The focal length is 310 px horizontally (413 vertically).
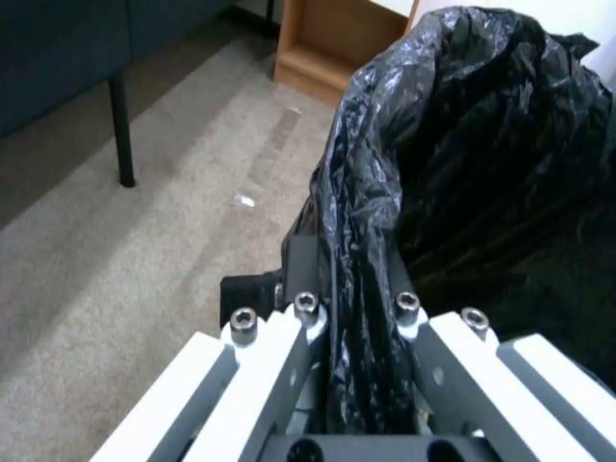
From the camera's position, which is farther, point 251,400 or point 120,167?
point 120,167

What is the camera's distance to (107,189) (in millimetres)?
606

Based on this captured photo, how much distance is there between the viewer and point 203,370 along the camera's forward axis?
76mm

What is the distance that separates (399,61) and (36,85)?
439 mm

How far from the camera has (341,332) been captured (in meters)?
0.10

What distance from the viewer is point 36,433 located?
0.36 m

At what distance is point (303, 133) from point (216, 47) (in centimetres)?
48.6

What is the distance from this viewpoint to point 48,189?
0.57 m

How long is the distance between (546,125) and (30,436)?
536 millimetres

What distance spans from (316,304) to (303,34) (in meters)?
1.36

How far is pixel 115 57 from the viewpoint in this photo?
1.568 ft

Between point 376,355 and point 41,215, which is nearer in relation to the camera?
point 376,355

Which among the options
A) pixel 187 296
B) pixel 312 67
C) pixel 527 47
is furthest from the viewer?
pixel 312 67

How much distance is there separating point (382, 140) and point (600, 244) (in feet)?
0.54

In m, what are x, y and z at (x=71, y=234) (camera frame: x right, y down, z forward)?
(-0.399, 0.006, 0.525)

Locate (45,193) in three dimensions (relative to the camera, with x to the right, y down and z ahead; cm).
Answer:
(-47.2, -4.9, 55.9)

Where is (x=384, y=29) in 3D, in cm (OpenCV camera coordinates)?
(30.7, -59.6, 123.3)

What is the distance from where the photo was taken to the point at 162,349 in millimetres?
453

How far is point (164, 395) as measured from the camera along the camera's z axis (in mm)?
69

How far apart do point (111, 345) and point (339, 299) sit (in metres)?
0.45

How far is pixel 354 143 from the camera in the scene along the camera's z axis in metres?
0.12

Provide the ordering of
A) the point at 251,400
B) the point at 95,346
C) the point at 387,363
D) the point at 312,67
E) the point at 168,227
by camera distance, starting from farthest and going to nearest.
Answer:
the point at 312,67, the point at 168,227, the point at 95,346, the point at 387,363, the point at 251,400

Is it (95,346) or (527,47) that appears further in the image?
(95,346)
